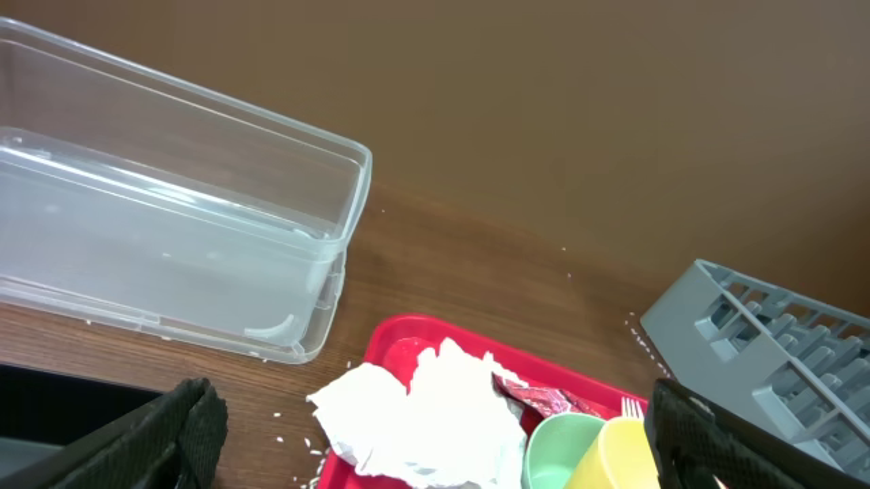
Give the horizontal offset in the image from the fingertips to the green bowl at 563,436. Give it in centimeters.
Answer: 8.7 to the right
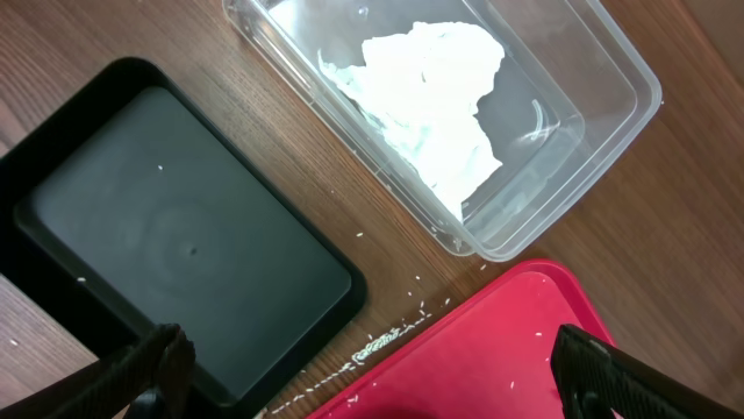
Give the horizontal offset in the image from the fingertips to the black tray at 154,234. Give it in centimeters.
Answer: 18.6 to the left
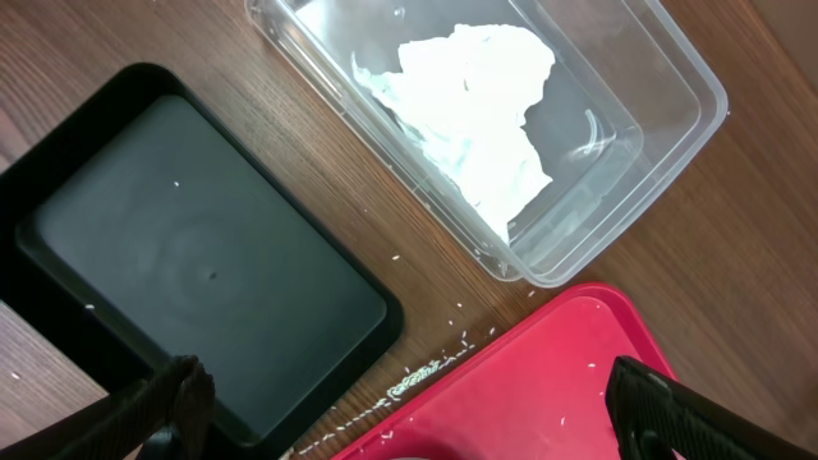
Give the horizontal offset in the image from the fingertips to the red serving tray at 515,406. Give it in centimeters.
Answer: 9.3 to the right
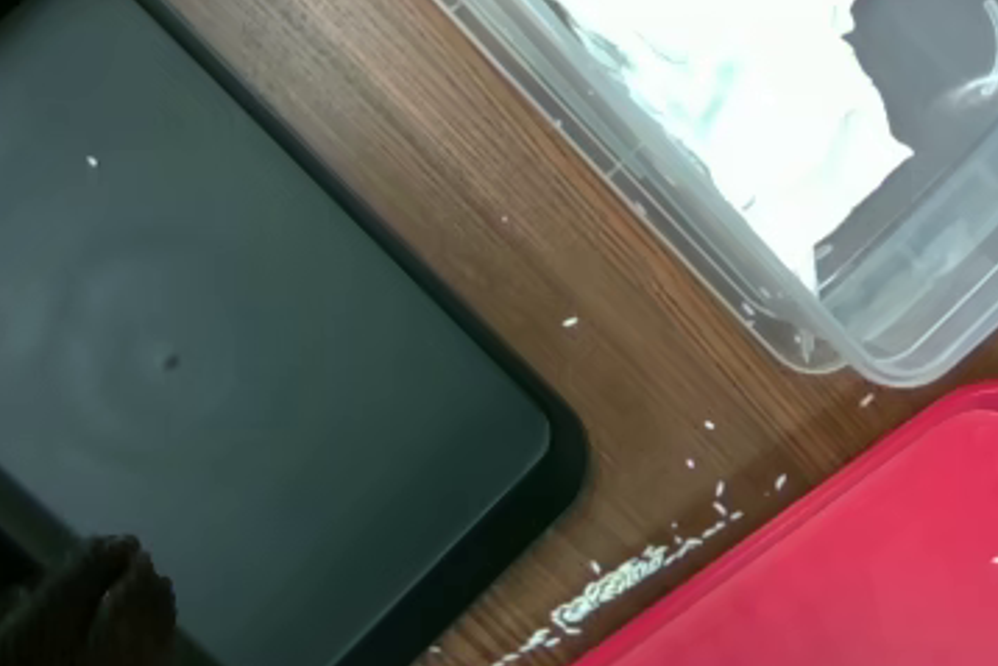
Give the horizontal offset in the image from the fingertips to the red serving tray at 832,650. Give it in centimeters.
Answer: 9.3 to the right
